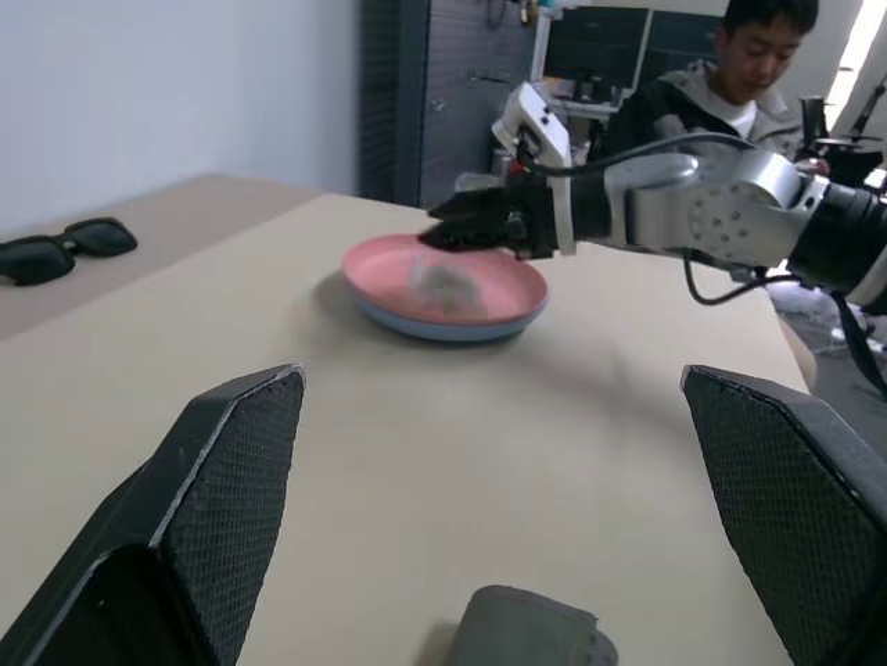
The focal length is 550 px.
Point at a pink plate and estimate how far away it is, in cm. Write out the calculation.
Location: (380, 264)
Edge pixels: (345, 264), (545, 302)
Apparent size = sqrt((545 - 345)^2 + (302 - 264)^2) = 204 px
Actual size: about 18.3 cm
Depth = focal length * actual size / apparent size = 550 * 18.3 / 204 = 49.3 cm
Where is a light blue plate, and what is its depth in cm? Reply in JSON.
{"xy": [417, 329], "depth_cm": 43.7}
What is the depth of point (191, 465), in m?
0.064
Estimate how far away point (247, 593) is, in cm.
7.4
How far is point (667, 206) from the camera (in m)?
0.355
